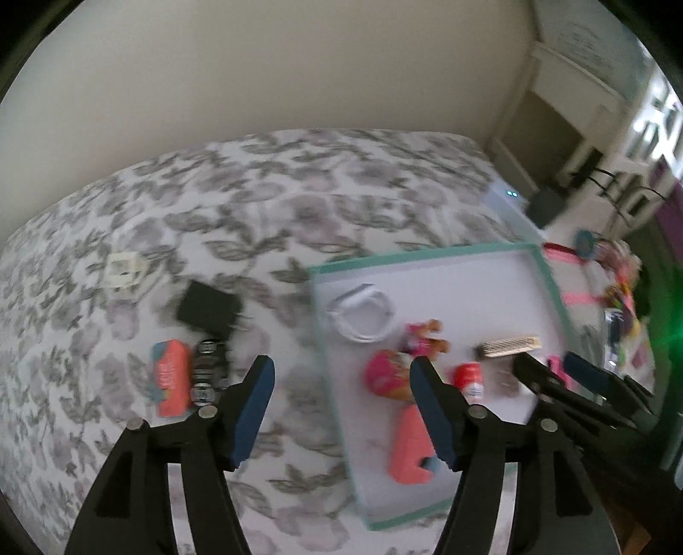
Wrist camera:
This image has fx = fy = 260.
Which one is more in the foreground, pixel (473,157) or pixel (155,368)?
Pixel (155,368)
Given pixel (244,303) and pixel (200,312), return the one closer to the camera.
Pixel (200,312)
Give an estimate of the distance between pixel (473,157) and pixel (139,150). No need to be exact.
Approx. 615 mm
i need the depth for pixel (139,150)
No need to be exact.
Approx. 325 mm
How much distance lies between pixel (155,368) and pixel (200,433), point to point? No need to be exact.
Approx. 177 mm
